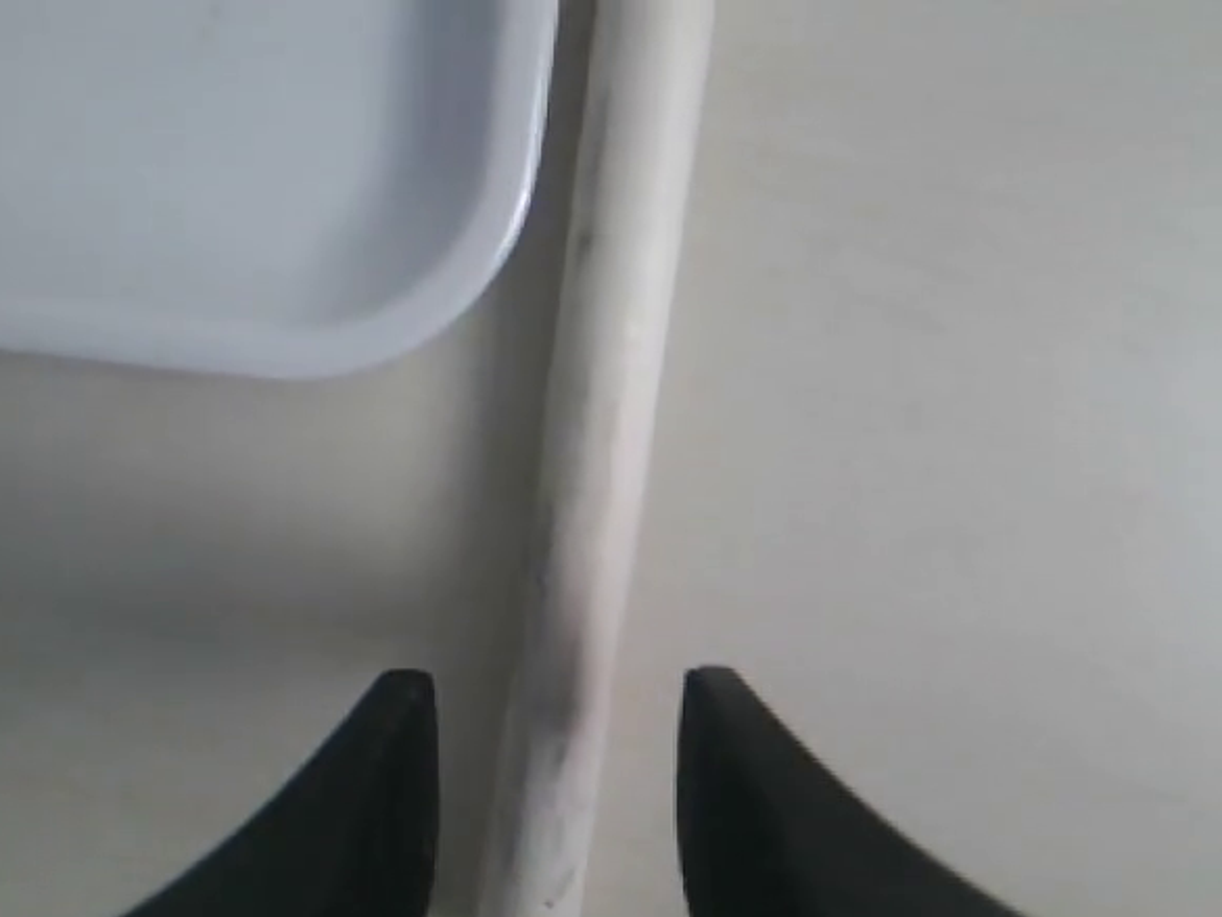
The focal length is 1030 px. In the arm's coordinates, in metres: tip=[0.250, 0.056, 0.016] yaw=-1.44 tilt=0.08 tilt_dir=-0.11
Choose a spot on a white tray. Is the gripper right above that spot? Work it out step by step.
White tray: pixel (222, 186)
Going straight down, the gripper lands at: (558, 687)
Offset right in the picture ≈ -0.044 m
Offset up in the picture ≈ 0.061 m
Picture right, in the arm's axes = (cos(yaw), sin(yaw)) = (cos(-1.44), sin(-1.44)) = (0.130, -0.991)
Picture up, in the arm's axes = (-sin(yaw), cos(yaw)) = (0.991, 0.130)
Move = offset right × picture right + offset up × picture up = -0.044 × (0.130, -0.991) + 0.061 × (0.991, 0.130) = (0.055, 0.052) m
New position = tip + move = (0.250, 0.056) + (0.055, 0.052) = (0.305, 0.108) m
Distance to move = √(0.055² + 0.052²) = 0.076 m
Lined up (within 0.02 m)? 0.076 ≥ 0.02, so no
